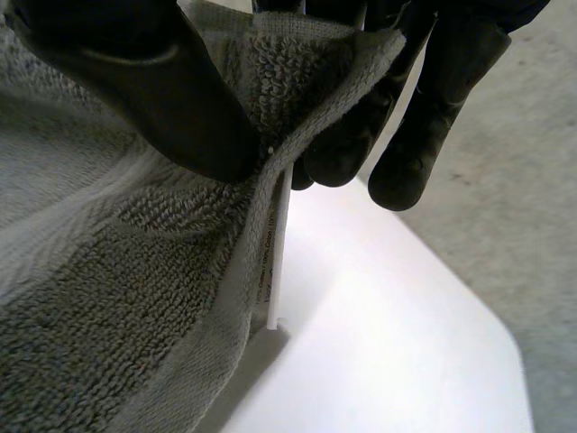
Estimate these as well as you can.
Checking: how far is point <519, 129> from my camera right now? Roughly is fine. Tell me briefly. The range from the camera to point <519, 129> is 471 millimeters.
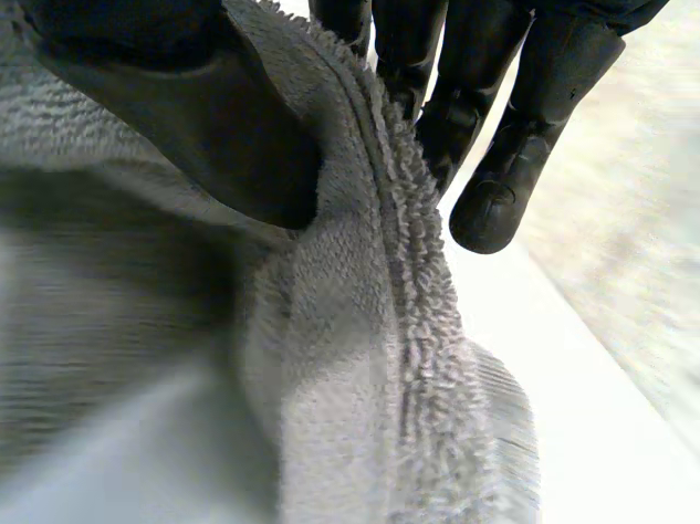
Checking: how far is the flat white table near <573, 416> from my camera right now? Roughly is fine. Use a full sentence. The range from the camera to the flat white table near <573, 416> is 395 millimeters.
